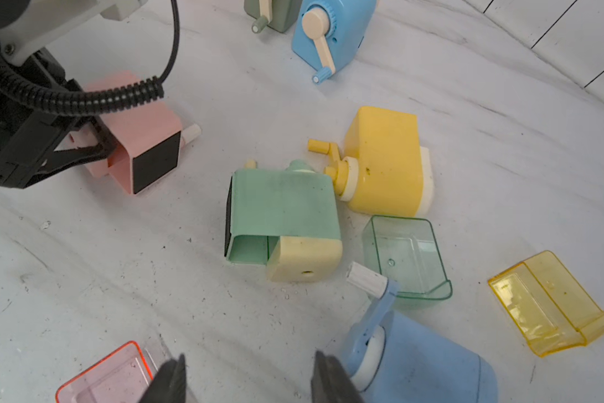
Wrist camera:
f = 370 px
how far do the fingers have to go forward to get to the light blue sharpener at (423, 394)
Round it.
0.06 metres

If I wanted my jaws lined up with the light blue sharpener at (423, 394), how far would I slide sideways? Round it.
right by 0.09 metres

